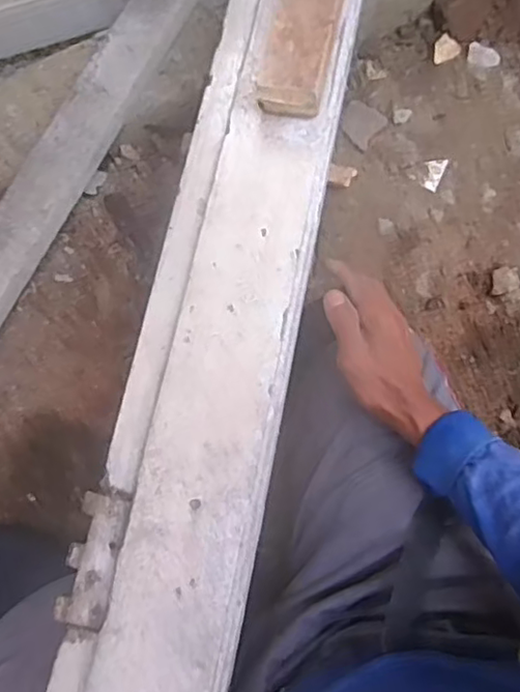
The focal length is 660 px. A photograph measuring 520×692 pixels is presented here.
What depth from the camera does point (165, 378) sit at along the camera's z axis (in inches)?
21.88

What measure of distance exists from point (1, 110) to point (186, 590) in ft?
1.856

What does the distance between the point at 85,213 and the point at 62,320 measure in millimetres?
125

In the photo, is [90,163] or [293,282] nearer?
[293,282]

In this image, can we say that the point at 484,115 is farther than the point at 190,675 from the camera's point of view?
Yes

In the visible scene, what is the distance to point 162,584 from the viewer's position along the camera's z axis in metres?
0.503

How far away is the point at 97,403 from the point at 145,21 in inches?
16.89

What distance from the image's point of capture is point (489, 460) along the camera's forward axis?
21.14 inches

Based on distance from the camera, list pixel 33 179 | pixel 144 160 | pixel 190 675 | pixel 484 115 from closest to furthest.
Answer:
1. pixel 190 675
2. pixel 33 179
3. pixel 144 160
4. pixel 484 115

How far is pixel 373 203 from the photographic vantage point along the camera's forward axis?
810mm

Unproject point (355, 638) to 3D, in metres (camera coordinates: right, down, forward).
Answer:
(0.082, 0.254, 0.574)

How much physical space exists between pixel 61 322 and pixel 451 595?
486 millimetres

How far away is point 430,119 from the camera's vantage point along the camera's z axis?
848 millimetres

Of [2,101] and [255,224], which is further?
[2,101]

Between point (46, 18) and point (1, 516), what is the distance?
57.9 centimetres

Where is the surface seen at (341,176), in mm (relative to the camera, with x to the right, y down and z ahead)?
(95, -201, 782)

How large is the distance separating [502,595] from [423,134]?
551 mm

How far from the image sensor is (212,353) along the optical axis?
1.825 ft

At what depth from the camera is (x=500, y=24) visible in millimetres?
853

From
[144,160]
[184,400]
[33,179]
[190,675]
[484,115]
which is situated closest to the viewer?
[190,675]

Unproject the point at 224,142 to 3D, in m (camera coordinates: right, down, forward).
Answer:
(-0.035, -0.194, 0.623)

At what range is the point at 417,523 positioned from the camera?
58.3 cm

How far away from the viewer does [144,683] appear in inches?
18.99
